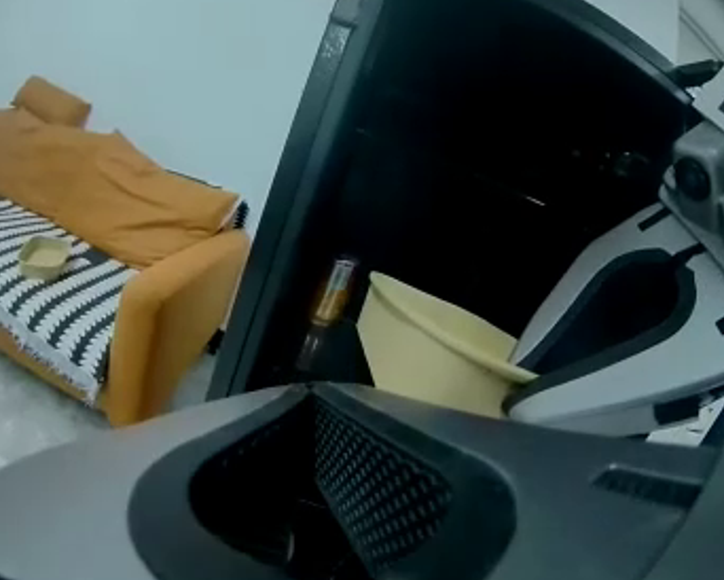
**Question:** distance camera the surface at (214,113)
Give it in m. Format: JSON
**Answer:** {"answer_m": 0.955}

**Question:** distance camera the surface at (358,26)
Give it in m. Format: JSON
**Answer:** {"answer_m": 0.192}

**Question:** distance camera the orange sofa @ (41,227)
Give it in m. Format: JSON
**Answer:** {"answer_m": 0.706}

